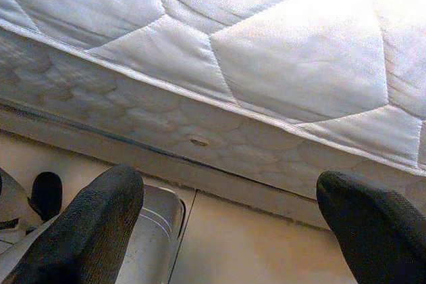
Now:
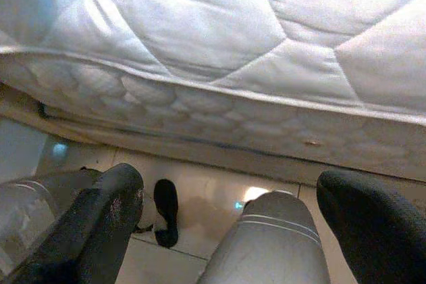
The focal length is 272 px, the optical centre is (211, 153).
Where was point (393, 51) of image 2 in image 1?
[259, 49]
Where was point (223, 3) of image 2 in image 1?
out of view
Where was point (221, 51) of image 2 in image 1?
[96, 13]
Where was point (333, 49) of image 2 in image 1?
[208, 36]
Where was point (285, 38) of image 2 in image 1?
[164, 13]
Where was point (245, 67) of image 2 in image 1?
[123, 38]
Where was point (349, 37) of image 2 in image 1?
[222, 26]
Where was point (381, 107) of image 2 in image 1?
[250, 106]
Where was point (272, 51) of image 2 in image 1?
[151, 25]
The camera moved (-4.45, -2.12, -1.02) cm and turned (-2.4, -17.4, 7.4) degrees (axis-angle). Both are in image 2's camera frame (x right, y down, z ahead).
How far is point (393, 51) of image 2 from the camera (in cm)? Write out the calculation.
In image 1: (259, 49)
Lens distortion: small
With the camera's turn undone = (259, 49) rotated by (2.4, 17.4, -7.4) degrees = (336, 13)
Disparity in x = 336 - 393 = -57 px
Pixels from centre = 336 - 211 = 125 px
Depth = (focal length * move right - pixels from centre * move ahead) / disparity = (272 * (-4.45) - 125 * (-1.02)) / (-57) = (-1210.4 - (-127.5)) / (-57) = -1082.9 / (-57) = 19.0 cm
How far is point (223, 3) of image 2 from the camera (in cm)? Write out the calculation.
In image 1: out of view, so can't triangulate
Depth: about 20.3 cm
